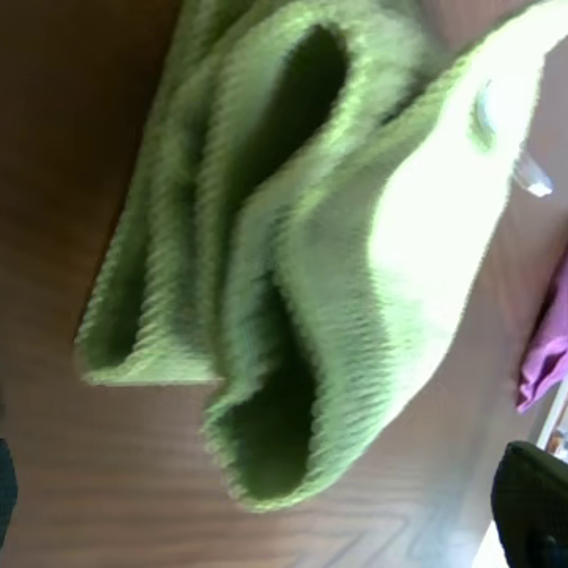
Prompt: Looking at the image, is the green cloth near (319,188) situated on the gripper's left or right?
Response: The green cloth near (319,188)? right.

Prompt: Vertical offset of the green cloth near (319,188) w.r.t. gripper axis, gripper frame.
Response: 4.9 centimeters up.

Prompt: Ignoring left-right and up-down, how far ahead of the fingers along the gripper's axis is the green cloth near (319,188)?
Response: The green cloth near (319,188): 1.4 centimeters.

